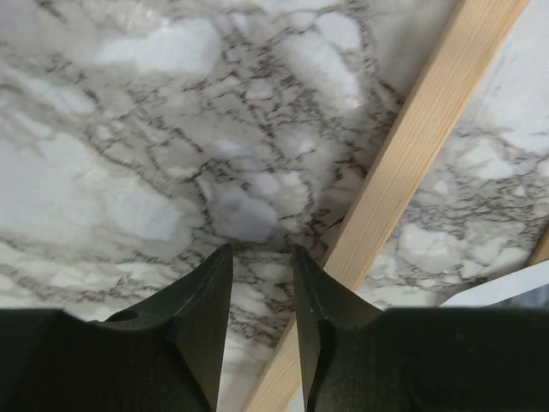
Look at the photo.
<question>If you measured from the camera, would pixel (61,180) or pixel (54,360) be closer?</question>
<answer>Pixel (54,360)</answer>
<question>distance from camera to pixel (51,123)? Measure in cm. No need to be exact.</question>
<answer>12cm</answer>
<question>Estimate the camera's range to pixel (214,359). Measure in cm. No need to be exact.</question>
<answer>11cm</answer>
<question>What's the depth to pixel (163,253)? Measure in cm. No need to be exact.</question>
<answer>15cm</answer>
